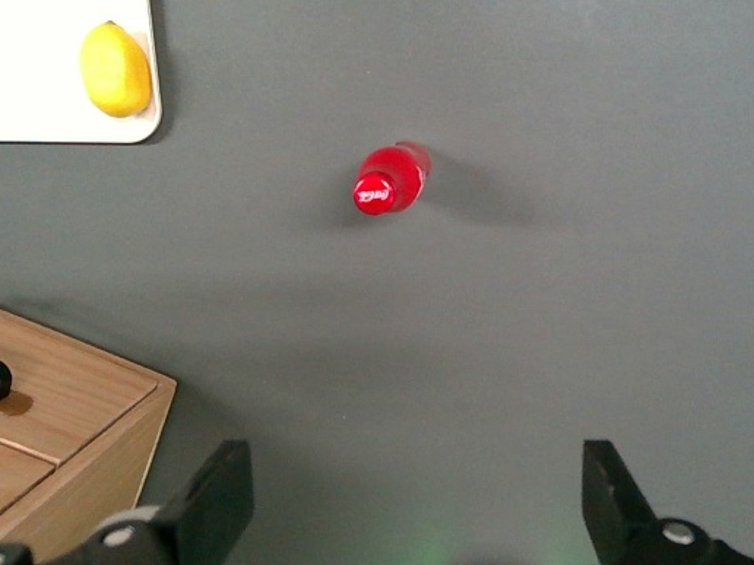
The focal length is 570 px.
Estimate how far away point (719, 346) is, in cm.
60.0
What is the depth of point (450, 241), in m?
0.578
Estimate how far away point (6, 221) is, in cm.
58.4
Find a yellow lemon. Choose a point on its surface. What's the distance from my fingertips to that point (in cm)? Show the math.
Where the fingertips would meet: at (411, 450), depth ≈ 15.5 cm
Yellow lemon: at (113, 63), depth ≈ 49.7 cm
Forward = object depth - fingertip depth = 49.7 - 15.5 = 34.2 cm
Right of the fingertips ≈ -28.7 cm
Down from the fingertips ≈ -22.7 cm
Straight-line distance = √(forward² + right² + down²) = √(34.2² + (-28.7)² + (-22.7)²) = 50.1 cm
